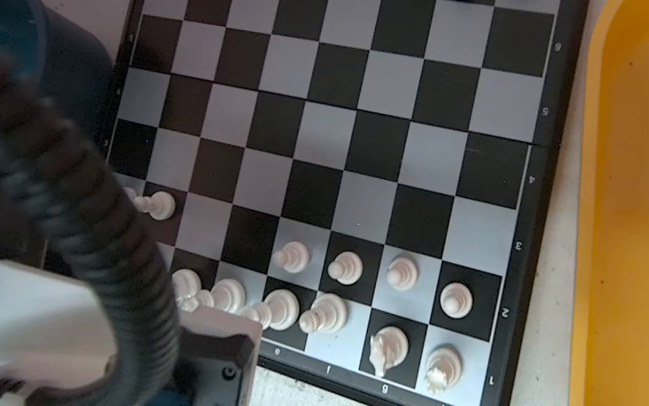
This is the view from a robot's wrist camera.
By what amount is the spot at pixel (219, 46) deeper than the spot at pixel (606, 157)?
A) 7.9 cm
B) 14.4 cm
A)
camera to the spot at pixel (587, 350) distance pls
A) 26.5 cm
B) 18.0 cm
B)
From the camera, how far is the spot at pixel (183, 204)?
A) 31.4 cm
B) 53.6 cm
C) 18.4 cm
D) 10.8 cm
A)
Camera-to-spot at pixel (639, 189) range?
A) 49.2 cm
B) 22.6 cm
B)
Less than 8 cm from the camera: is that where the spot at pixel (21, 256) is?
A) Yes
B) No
B)
